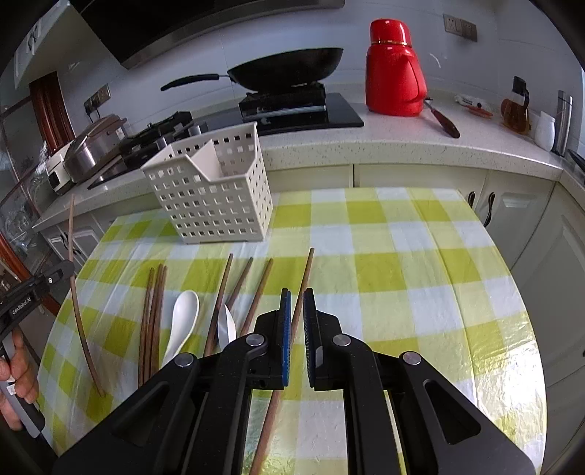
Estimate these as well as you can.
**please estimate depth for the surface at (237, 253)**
I'd estimate 309 millimetres.

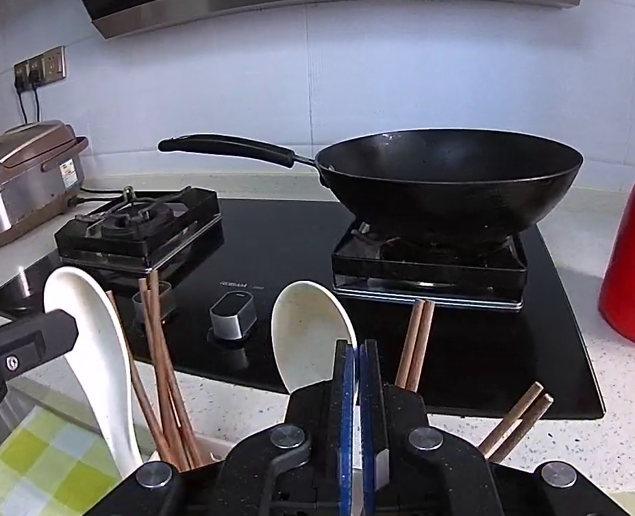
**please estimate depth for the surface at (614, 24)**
I'd estimate 519 millimetres.

